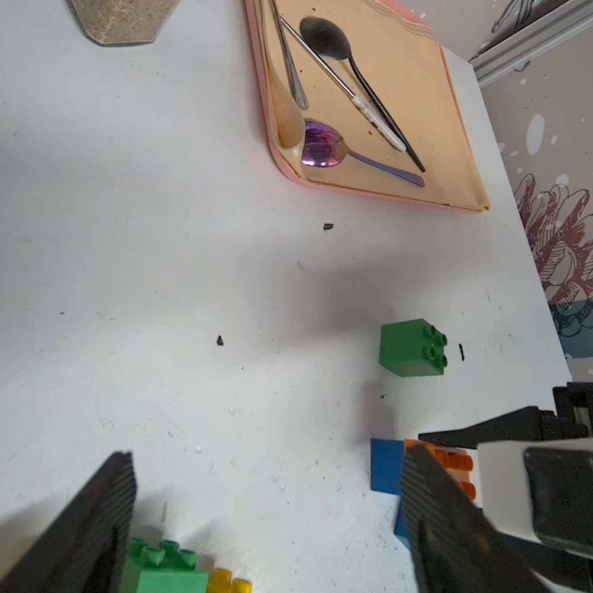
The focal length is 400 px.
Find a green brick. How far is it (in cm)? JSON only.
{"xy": [414, 343], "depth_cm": 31.0}
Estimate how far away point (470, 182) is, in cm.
51.3
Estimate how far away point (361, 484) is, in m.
0.28
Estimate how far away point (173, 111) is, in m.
0.26
